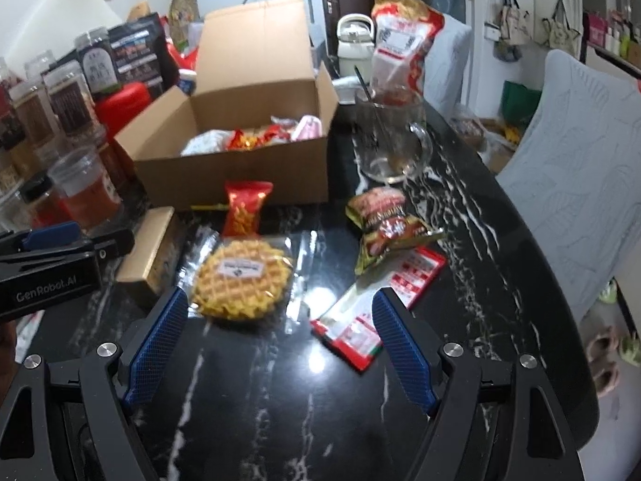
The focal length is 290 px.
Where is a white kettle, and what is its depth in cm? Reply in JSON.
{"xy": [355, 30], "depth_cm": 60.3}
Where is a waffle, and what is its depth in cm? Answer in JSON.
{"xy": [240, 283], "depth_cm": 23.6}
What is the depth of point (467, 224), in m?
0.280
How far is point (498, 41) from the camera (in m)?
1.293
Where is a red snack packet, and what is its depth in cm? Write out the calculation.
Position in the image: (248, 196)
Opposite edges: (245, 235), (249, 181)
Apparent size = sqrt((249 - 245)^2 + (235 - 181)^2) = 54 px
Physical size: about 5.8 cm
Depth = focal length * physical size / apparent size = 290 * 5.8 / 54 = 31.1 cm
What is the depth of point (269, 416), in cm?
17.0
